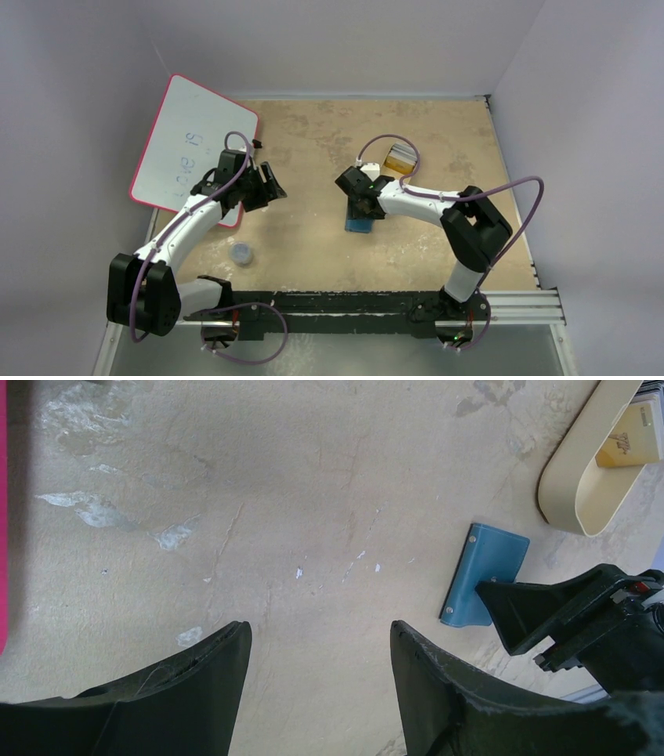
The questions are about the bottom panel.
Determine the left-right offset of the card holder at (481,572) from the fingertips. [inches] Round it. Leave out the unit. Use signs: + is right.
+6

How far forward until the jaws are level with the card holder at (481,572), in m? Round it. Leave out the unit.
0.14

